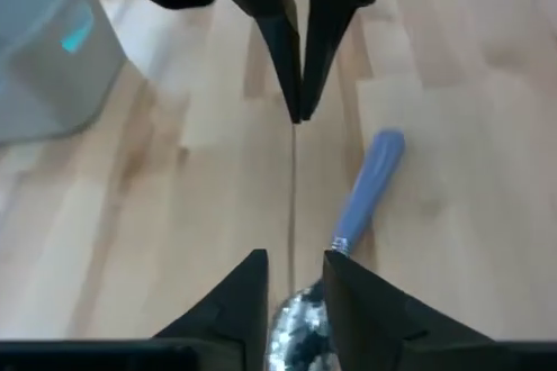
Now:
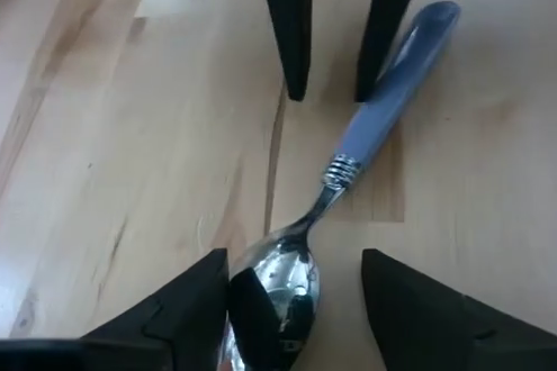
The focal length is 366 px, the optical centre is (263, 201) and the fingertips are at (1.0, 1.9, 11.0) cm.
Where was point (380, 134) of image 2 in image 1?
[361, 222]
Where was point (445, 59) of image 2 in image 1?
[398, 170]
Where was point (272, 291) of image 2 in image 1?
[294, 328]
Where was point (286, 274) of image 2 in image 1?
[303, 313]
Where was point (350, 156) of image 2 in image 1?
[343, 238]
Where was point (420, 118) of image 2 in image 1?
[384, 211]
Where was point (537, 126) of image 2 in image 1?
[460, 218]
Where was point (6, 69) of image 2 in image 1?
[87, 191]
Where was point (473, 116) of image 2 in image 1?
[419, 209]
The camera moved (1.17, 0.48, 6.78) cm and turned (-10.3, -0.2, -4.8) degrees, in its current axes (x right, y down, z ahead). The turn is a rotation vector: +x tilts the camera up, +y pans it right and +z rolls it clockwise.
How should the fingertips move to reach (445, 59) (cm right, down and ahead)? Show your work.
Match in image 1: (398, 170)
Lens distortion: small
Corrected for the turn = (398, 170) rotated by (10.3, 0.2, 4.8) degrees = (408, 114)
Parallax in y = 114 - 59 = 55 px
Pixels from centre = 114 - 201 = -87 px
Depth = (focal length * move down - pixels from centre * move ahead) / parallax = (366 * 0.48 - (-87) * 6.78) / 55 = (175.68 - (-589.86)) / 55 = 765.54 / 55 = 13.9 cm
Right of the camera = (x - centre x) * depth / focal length = (445 - 263) * 13.9 / 366 = 6.9 cm
Down from the camera = (y - centre y) * depth / focal length = (59 - 201) * 13.9 / 366 = -5.4 cm
Offset = (right, down, depth) - fingertips = (6.9, -5.4, 13.9) - (1.0, 1.9, 11.0) = (5.9, -7.3, 2.9) cm
Between the fingers? no
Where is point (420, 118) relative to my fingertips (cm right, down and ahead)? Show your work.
Match in image 1: (384, 211)
Lens distortion: small
Corrected for the turn = (384, 211) rotated by (10.3, 0.2, 4.8) degrees = (388, 155)
Parallax in y = 155 - 118 = 37 px
Pixels from centre = 155 - 201 = -46 px
Depth = (focal length * move down - pixels from centre * move ahead) / parallax = (366 * 0.48 - (-46) * 6.78) / 37 = (175.68 - (-311.88)) / 37 = 487.56 / 37 = 13.2 cm
Right of the camera = (x - centre x) * depth / focal length = (420 - 263) * 13.2 / 366 = 5.7 cm
Down from the camera = (y - centre y) * depth / focal length = (118 - 201) * 13.2 / 366 = -3.0 cm
Offset = (right, down, depth) - fingertips = (5.7, -3.0, 13.2) - (1.0, 1.9, 11.0) = (4.7, -4.9, 2.2) cm
Between the fingers? no
